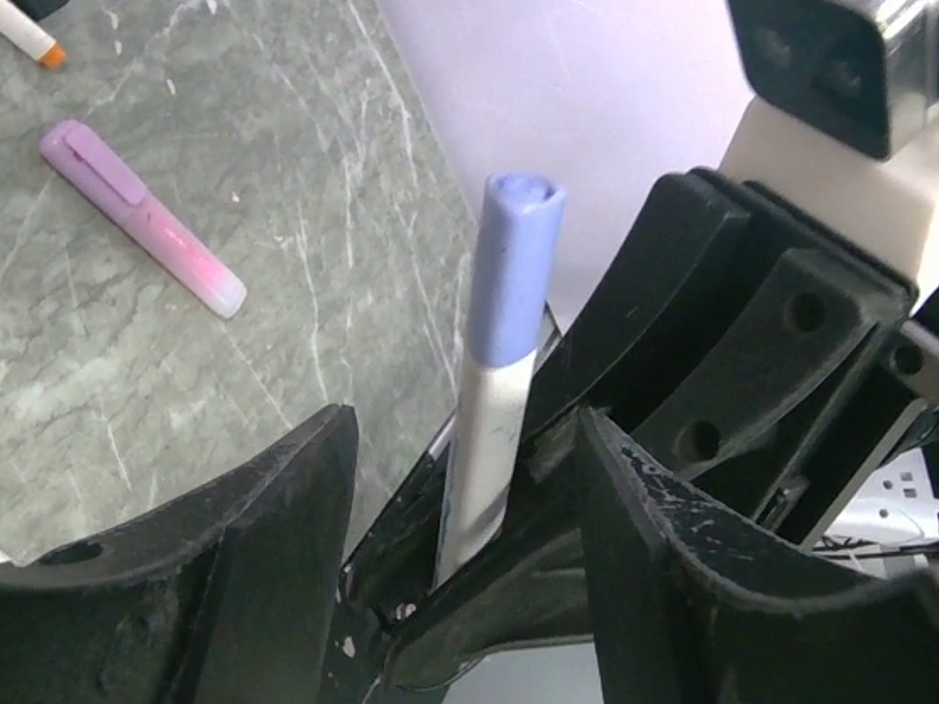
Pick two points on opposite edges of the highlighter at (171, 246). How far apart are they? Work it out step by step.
Actual size ≈ 11.7 cm
Endpoints: (53, 128), (236, 311)
Apparent size = √((236 − 53)² + (311 − 128)²) = 259 px
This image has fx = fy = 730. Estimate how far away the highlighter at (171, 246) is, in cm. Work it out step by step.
Distance from the camera = focal length × actual size / apparent size = 730 × 11.7 / 259 = 33.0 cm
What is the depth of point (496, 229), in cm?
10.5
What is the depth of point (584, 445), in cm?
12.4
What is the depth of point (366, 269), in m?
0.513
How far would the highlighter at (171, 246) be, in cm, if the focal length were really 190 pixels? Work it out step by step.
Distance from the camera = focal length × actual size / apparent size = 190 × 11.7 / 259 = 8.6 cm
